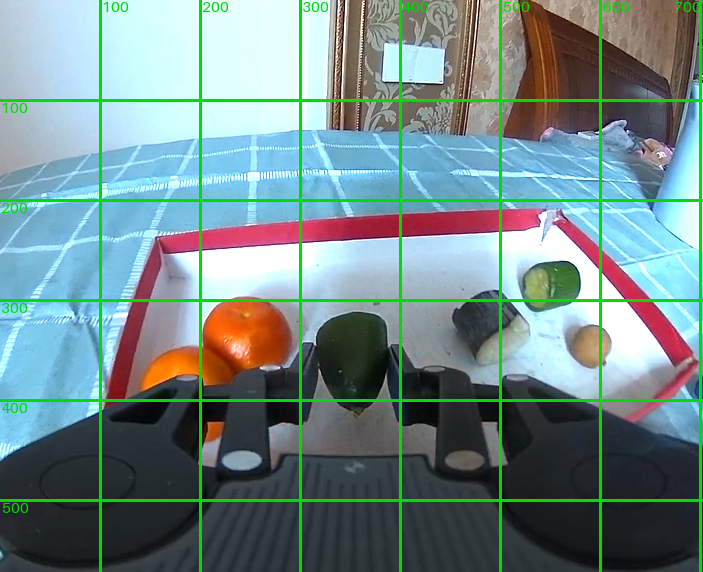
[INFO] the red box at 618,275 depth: 23.0 centimetres
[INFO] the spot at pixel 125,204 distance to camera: 33.6 centimetres
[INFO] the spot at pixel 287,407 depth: 9.9 centimetres
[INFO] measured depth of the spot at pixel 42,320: 20.0 centimetres
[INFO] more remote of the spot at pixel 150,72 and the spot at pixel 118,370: The spot at pixel 150,72
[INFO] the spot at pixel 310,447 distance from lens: 16.1 centimetres
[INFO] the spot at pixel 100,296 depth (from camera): 22.7 centimetres
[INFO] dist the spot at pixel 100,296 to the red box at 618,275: 37.3 centimetres
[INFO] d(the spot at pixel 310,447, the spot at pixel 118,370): 9.4 centimetres
